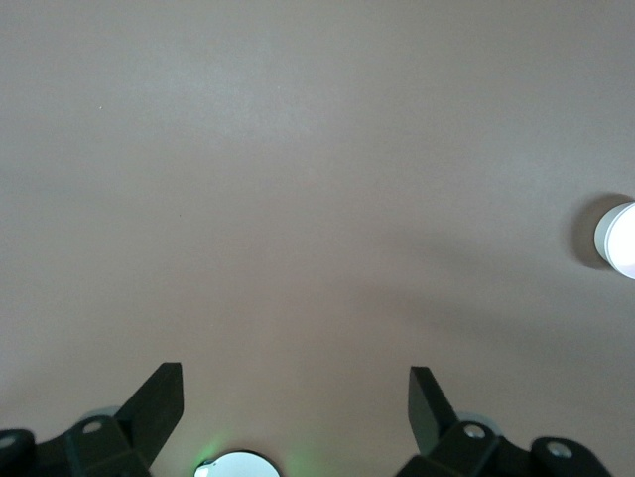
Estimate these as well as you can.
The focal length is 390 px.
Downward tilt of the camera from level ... 79 degrees
